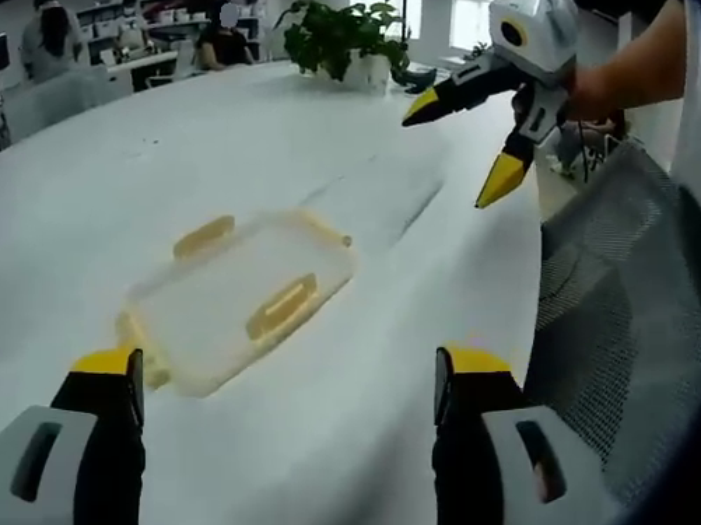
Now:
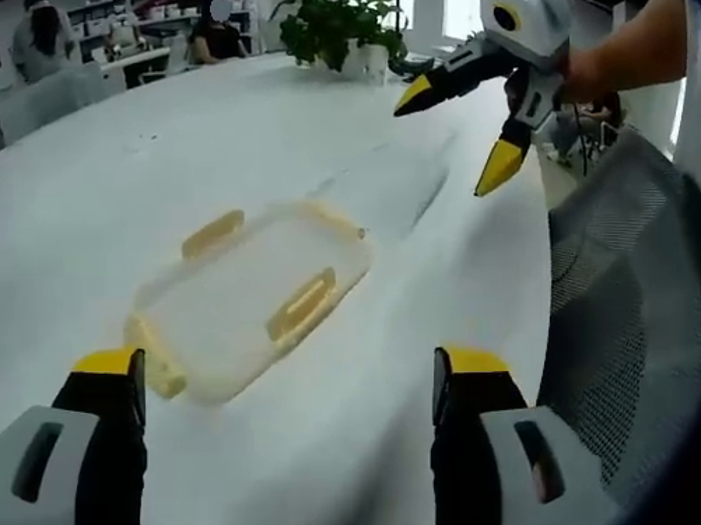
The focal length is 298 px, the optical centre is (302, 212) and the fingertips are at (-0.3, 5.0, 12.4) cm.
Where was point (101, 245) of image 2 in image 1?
[98, 244]
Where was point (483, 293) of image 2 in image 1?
[469, 303]
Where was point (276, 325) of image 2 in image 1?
[255, 325]
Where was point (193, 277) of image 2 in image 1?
[184, 278]
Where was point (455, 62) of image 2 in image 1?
[463, 75]
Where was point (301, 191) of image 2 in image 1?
[294, 199]
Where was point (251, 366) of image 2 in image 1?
[230, 363]
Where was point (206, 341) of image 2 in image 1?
[192, 338]
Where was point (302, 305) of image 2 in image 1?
[281, 308]
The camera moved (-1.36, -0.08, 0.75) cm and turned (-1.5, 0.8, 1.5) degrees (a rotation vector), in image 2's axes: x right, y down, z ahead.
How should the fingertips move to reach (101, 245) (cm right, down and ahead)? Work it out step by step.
Same point in image 1: (98, 244)
Lens distortion: too large to triangulate
Estimated depth ≈ 24.8 cm
Right of the camera ≈ -20.2 cm
Down from the camera ≈ 3.3 cm
From the fingertips = (right, down, depth) − fingertips = (-20.2, 3.3, 24.8) − (-0.3, 5.0, 12.4) = (-19.9, -1.7, 12.4) cm
Would the fingertips close on that exact spot? no
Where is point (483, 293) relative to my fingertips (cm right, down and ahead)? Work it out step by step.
Same point in image 1: (469, 303)
Lens distortion: too large to triangulate
Estimated depth ≈ 20.5 cm
Right of the camera ≈ 14.9 cm
Down from the camera ≈ 6.6 cm
From the fingertips = (right, down, depth) − fingertips = (14.9, 6.6, 20.5) − (-0.3, 5.0, 12.4) = (15.2, 1.6, 8.1) cm
Would the fingertips close on that exact spot? no
